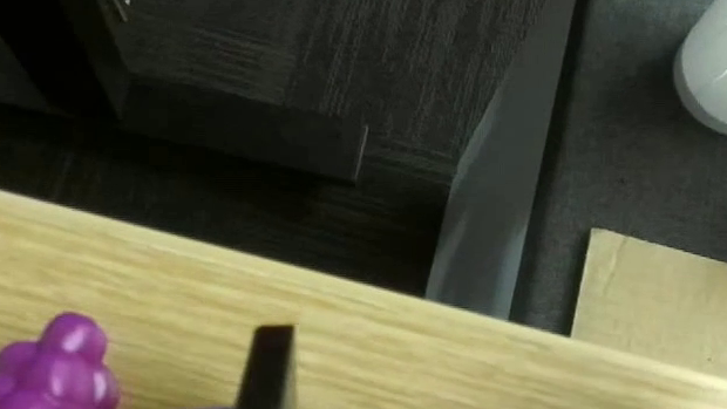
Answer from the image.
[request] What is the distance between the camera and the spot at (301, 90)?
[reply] ~107.3 centimetres.
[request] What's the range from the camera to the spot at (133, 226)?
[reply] ~18.4 centimetres.
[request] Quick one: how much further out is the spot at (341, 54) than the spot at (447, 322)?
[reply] ~90.9 centimetres.
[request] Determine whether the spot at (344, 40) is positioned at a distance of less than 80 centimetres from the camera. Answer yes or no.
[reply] No.
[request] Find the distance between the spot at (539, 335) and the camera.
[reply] ~18.3 centimetres.
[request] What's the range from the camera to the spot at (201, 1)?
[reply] ~109.2 centimetres.
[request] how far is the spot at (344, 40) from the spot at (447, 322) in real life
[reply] ~94.4 centimetres.
